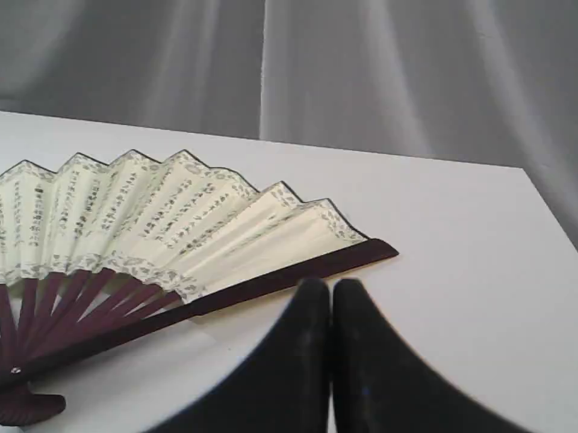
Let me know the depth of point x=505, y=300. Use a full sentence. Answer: Seen from the camera, point x=505, y=300 lies at a depth of 1.5 feet.
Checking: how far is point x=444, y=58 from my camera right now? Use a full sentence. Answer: In this image, the depth of point x=444, y=58 is roughly 4.0 feet.
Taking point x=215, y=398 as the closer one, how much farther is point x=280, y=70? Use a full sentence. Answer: From the viewpoint, point x=280, y=70 is farther than point x=215, y=398 by approximately 3.9 feet.
